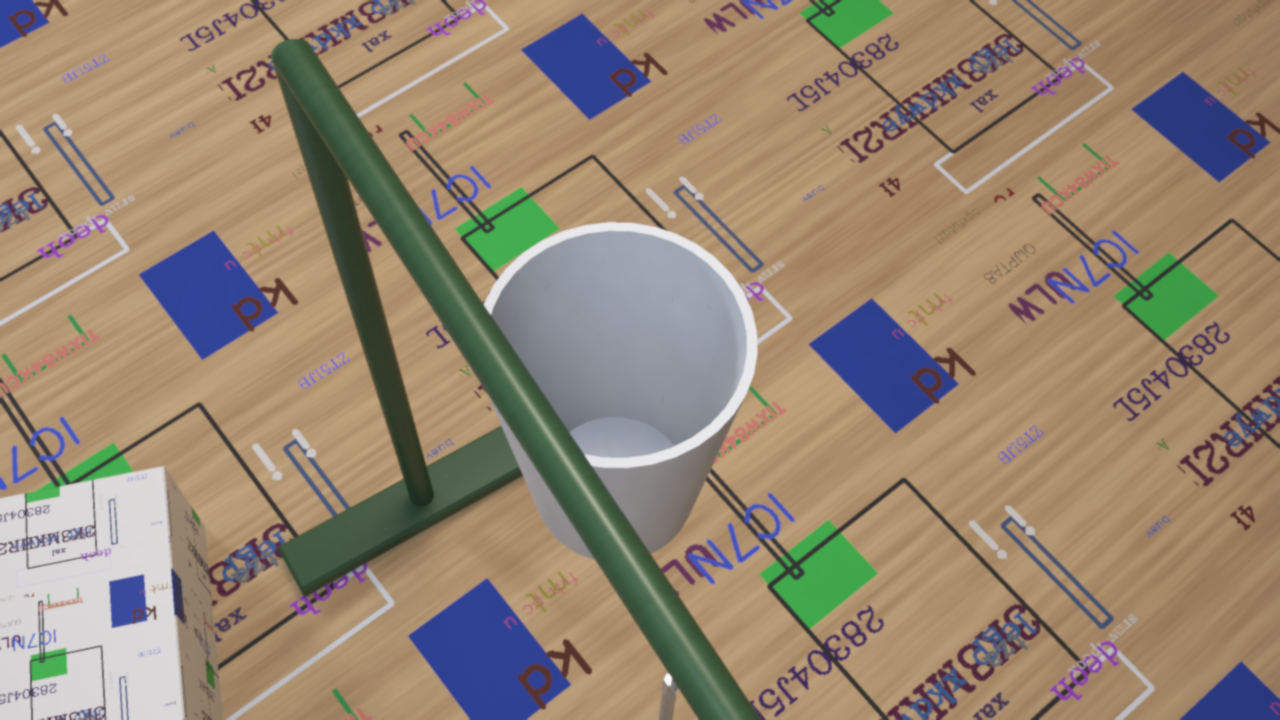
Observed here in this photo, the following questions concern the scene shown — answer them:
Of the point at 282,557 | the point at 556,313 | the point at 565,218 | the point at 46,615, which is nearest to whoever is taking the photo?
the point at 556,313

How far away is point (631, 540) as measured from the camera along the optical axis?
0.37 meters

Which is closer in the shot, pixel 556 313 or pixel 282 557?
pixel 556 313

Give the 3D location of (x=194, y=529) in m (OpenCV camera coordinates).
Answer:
(-0.235, 0.089, 0.743)

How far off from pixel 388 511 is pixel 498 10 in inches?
14.68

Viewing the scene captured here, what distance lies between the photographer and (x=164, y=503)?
0.69 metres

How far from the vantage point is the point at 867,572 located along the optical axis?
0.77m

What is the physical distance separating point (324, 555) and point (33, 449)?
0.18 meters

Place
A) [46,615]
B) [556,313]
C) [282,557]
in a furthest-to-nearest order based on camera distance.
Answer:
[282,557], [46,615], [556,313]

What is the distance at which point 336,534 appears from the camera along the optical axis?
0.76m

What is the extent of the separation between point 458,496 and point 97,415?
21.7 centimetres

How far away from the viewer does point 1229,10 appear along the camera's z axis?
3.175ft

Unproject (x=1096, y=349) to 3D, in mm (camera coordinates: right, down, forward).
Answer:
(272, -6, 837)

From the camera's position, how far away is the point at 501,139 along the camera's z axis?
2.960ft

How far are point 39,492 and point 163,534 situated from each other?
0.222ft

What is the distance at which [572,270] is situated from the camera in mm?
447

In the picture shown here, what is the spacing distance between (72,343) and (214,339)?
8.2 cm

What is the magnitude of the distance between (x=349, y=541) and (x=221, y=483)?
87 millimetres

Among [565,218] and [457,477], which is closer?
[457,477]

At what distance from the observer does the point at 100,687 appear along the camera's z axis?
0.65 m

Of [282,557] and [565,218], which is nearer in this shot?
[282,557]

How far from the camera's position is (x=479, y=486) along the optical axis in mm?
774

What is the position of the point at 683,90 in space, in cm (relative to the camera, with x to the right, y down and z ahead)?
(2.9, -17.7, 92.4)
